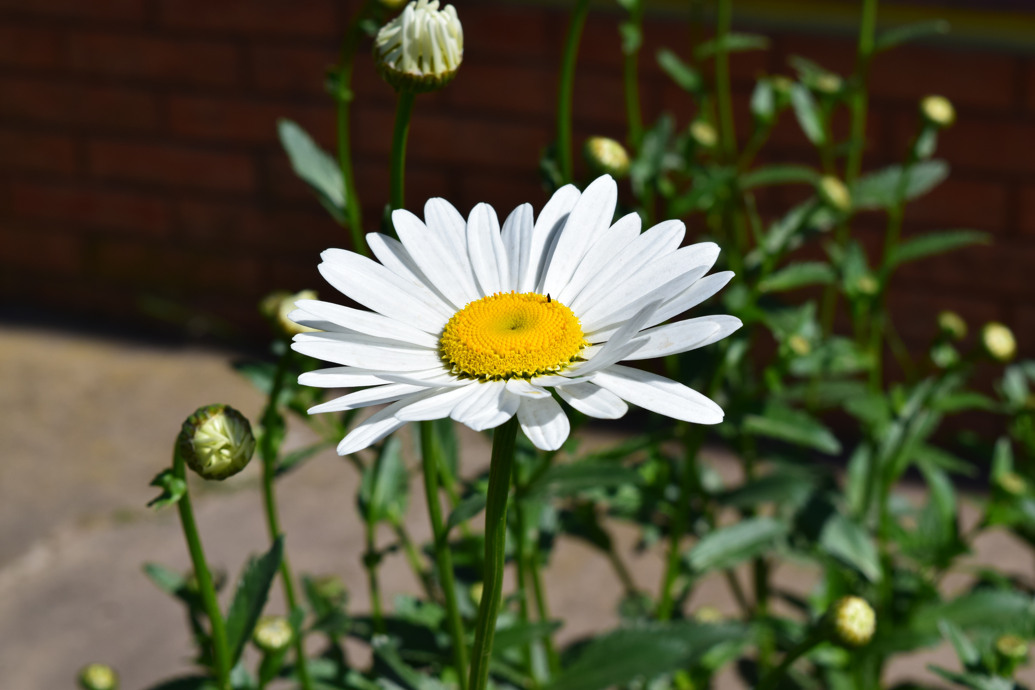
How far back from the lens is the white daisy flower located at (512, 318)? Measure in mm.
325

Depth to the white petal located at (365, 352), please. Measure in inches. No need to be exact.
13

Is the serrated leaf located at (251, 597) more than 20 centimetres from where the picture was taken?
yes

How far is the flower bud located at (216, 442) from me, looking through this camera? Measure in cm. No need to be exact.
33

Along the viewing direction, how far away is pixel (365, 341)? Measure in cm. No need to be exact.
33

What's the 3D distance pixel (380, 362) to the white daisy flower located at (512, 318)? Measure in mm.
26

